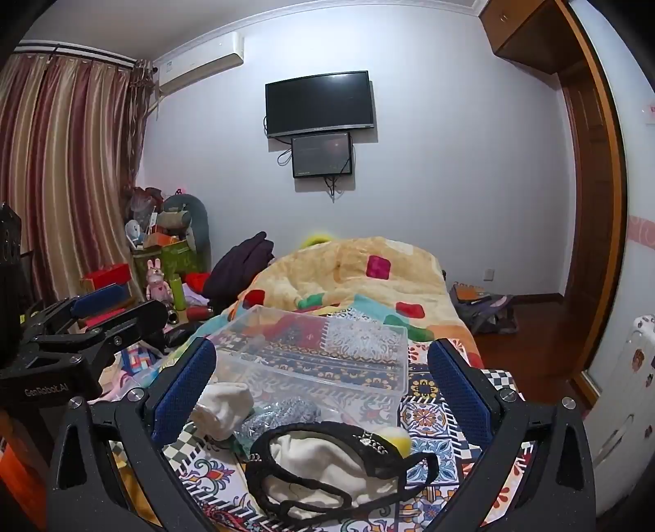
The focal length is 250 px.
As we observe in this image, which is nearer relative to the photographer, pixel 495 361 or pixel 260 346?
pixel 260 346

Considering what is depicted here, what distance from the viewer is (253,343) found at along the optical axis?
1.364ft

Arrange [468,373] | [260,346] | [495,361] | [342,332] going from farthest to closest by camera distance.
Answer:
[495,361] → [342,332] → [260,346] → [468,373]

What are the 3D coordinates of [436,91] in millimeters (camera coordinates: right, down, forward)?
(798, -1241, 1277)

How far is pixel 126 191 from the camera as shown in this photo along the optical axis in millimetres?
1647

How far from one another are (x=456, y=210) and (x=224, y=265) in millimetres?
1483

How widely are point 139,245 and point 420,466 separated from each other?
6.691 feet

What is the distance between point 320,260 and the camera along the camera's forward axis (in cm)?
94.3

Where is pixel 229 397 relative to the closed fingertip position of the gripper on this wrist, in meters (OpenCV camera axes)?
(-0.088, 0.083, 0.079)

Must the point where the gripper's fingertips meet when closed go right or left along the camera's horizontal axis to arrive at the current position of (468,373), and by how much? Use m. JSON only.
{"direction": "right", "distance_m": 0.054}

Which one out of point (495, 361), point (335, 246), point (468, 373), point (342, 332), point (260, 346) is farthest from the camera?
point (495, 361)

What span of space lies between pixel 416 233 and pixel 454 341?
125.3 cm

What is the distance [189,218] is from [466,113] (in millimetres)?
2171

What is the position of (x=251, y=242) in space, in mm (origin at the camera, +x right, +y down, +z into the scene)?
(-334, -142, 1194)

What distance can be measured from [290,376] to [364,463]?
12.5cm

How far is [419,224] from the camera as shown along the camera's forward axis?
1.606 meters

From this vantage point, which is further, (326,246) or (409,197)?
(409,197)

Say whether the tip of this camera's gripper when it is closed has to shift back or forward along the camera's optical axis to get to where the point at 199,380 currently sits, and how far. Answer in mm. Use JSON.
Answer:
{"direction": "back", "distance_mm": 41}

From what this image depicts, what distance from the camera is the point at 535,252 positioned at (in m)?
1.458

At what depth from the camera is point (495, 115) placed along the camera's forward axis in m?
1.224

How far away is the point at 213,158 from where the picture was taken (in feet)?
5.621

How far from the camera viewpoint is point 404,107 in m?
1.368

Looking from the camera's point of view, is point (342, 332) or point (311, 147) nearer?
point (342, 332)

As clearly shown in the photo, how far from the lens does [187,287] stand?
4.069 feet

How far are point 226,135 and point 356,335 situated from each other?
1833 mm

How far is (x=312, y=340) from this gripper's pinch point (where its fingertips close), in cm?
34.4

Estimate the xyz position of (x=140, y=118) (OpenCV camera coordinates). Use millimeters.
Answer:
(-1643, -1399, 1544)
